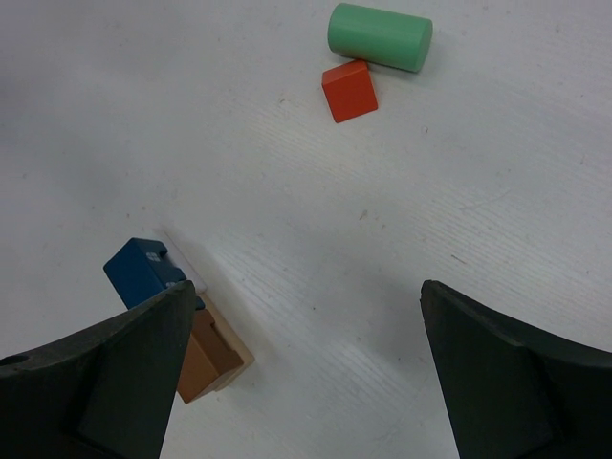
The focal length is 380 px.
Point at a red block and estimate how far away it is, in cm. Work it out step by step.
Pixel: (347, 83)
Opposite edges: (341, 66), (357, 116)
Size in the image = √((357 − 341)² + (116 − 66)²) = 52 px
Actual size ≈ 3.2 cm
Distance from the camera = focal length × actual size ÷ size in the image = 380 × 3.2 ÷ 52 = 23.4 cm
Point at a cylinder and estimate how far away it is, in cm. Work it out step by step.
Pixel: (389, 38)
Opposite edges: (329, 24), (428, 47)
Size in the image = √((428 − 329)² + (47 − 24)²) = 102 px
Actual size ≈ 6.1 cm
Distance from the camera = focal length × actual size ÷ size in the image = 380 × 6.1 ÷ 102 = 22.7 cm
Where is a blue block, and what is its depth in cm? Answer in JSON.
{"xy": [141, 272], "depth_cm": 22.6}
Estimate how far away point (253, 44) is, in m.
0.270
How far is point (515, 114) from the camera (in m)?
0.215
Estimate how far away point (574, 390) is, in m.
0.064
